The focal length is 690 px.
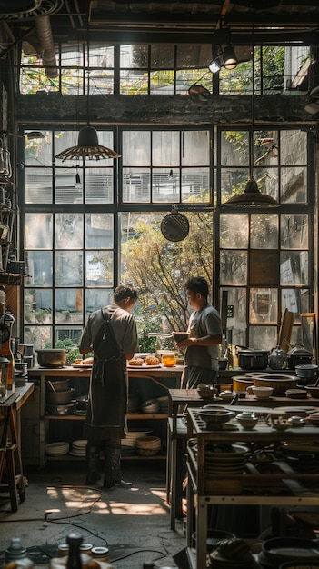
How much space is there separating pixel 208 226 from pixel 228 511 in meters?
4.19

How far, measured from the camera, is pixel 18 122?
26.5 feet

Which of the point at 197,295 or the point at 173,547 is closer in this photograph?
the point at 173,547

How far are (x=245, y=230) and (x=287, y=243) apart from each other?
1.70 feet

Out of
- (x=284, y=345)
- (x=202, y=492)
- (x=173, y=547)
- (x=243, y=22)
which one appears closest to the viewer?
(x=202, y=492)

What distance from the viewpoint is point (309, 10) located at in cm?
650

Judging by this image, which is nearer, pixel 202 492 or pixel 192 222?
pixel 202 492

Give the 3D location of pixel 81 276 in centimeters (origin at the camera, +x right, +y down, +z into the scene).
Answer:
(-92, -9, 816)

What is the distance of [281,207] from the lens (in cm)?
812

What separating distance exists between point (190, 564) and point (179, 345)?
292 cm

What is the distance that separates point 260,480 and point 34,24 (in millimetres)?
5009

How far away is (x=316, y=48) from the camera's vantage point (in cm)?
791

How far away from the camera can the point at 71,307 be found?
26.7 ft

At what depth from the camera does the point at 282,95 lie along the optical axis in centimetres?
802

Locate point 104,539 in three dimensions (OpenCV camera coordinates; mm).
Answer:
(-413, 1929, 5234)

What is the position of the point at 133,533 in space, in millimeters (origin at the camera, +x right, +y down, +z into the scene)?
(-207, 1952, 5434)

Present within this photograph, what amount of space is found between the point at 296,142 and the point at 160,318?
8.67ft

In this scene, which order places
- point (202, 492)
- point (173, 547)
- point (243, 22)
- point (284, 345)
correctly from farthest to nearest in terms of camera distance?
point (284, 345) > point (243, 22) > point (173, 547) > point (202, 492)

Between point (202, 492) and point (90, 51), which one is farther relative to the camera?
point (90, 51)

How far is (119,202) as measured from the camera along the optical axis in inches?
321

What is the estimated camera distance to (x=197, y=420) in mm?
4008

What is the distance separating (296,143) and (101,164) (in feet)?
7.64

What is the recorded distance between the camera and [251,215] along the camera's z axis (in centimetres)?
816
